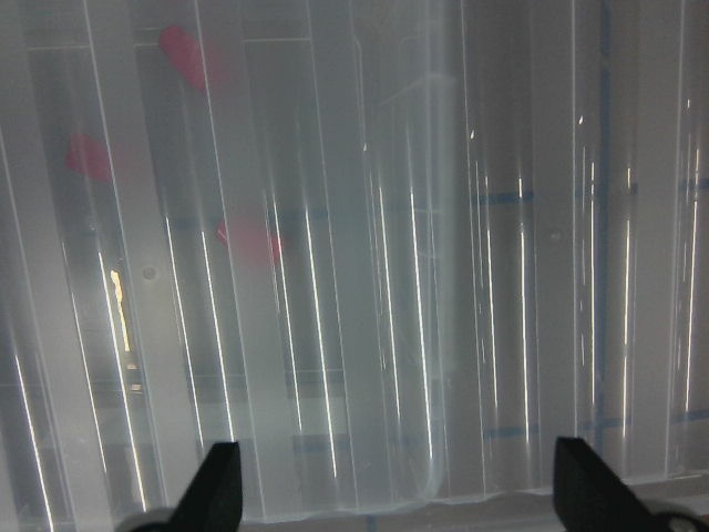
Estimate the distance between the camera and the spot at [597, 220]. Roughly is fine. -> 31 cm
Are the camera and the spot at [514, 395] more than 60 cm apart? Answer yes or no. -> no
Camera-to-spot at [637, 104] range? Roughly is fine. -> 30 cm
More than 13 cm between the camera and the spot at [591, 52]? Answer yes or no. -> yes
What distance separates the spot at [649, 262] from the spot at [637, 104]? Roughly is fine. -> 10 cm
The spot at [514, 395] is how far from the spot at [140, 344]? Roughly is fine. -> 24 cm
